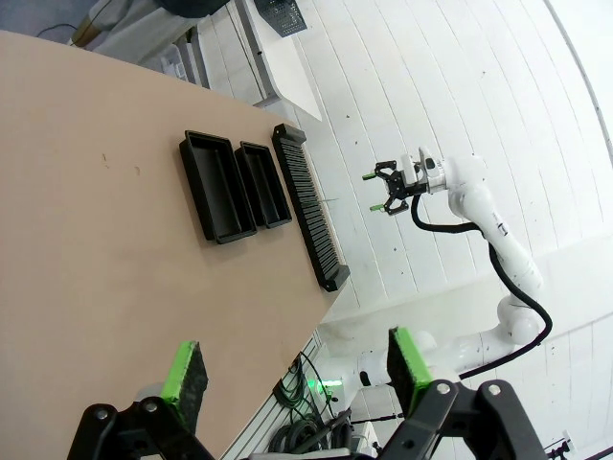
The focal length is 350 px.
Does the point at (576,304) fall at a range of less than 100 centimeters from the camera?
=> no
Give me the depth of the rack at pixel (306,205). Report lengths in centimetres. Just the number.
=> 96
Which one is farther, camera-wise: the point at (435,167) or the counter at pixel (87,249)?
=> point at (435,167)
